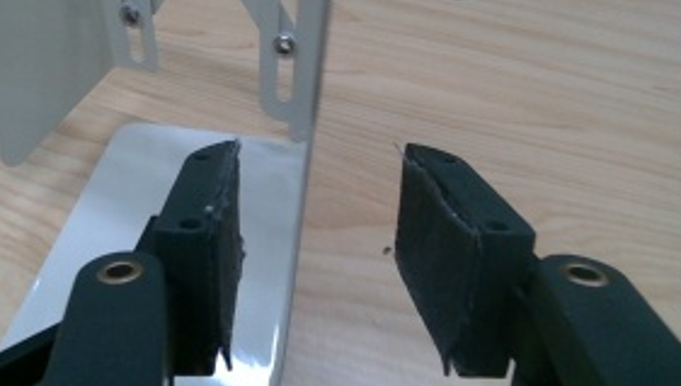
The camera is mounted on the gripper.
What's the depth to the shiny flat plate located at <132, 180>? Round it.
around 21 cm
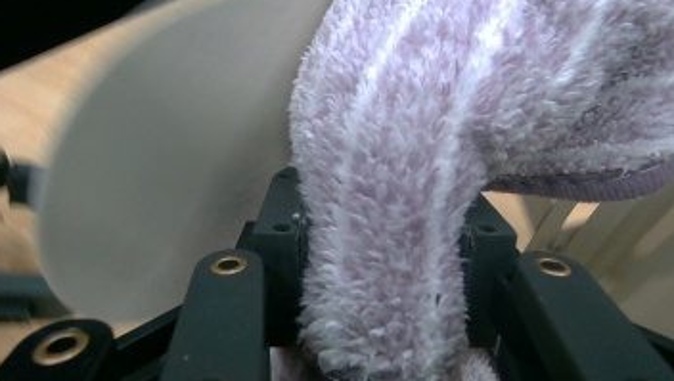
What's the depth to the fuzzy lilac sock located at <462, 148>? Round it.
around 8 cm
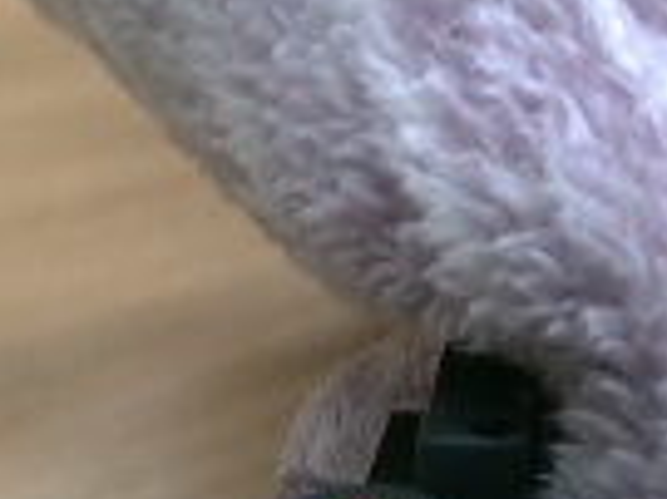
What's the depth to the fluffy lilac sock located at <560, 170>? Round it.
around 8 cm
